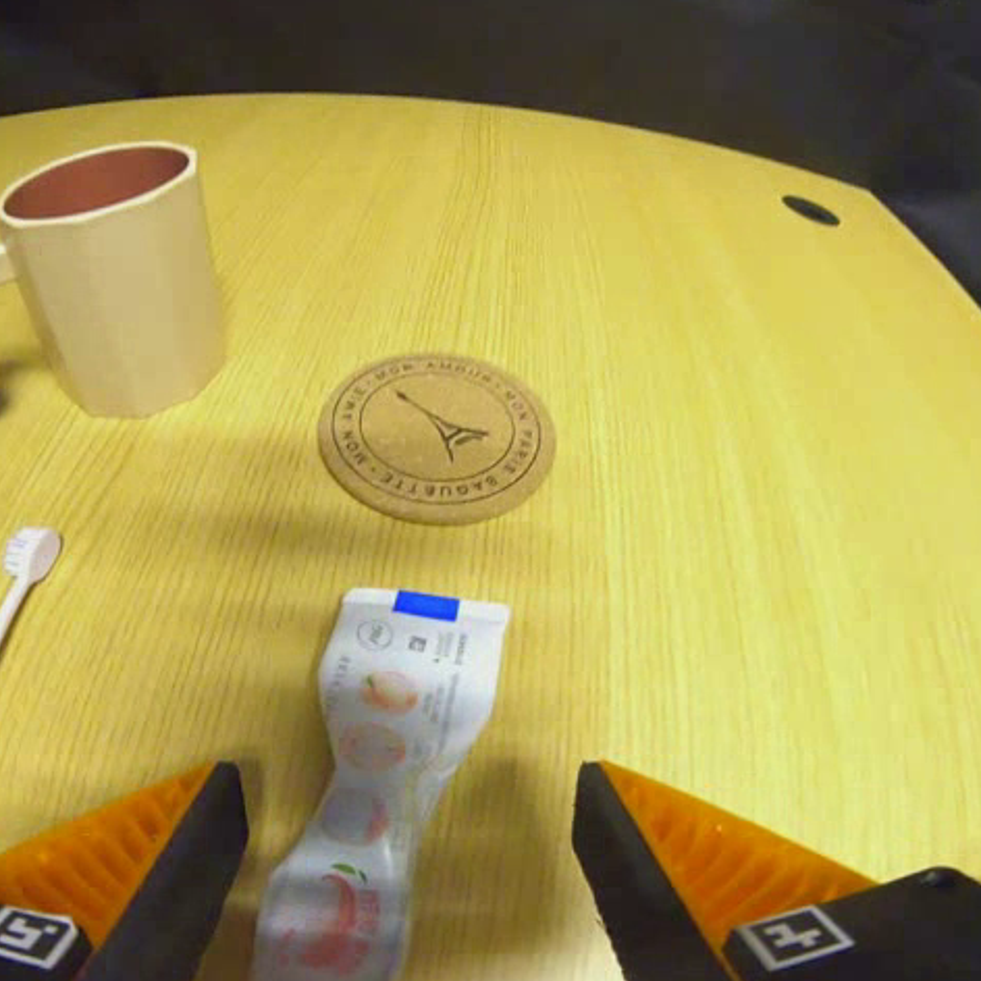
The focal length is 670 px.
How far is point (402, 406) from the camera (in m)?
0.260
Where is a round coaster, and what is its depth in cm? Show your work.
Position in the image: (437, 433)
Endpoints: (319, 438), (553, 438)
Apparent size = 553 - 319 = 234 px
True size ≈ 8.9 cm
Depth = focal length × true size / apparent size = 670 × 8.9 / 234 = 25.5 cm
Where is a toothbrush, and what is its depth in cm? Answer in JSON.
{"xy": [32, 547], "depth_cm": 19.9}
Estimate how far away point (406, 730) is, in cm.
16.1
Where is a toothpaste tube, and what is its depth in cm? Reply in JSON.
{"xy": [410, 661], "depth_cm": 17.3}
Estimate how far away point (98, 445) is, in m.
0.243
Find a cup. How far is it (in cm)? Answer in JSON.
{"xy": [104, 235], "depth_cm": 18.7}
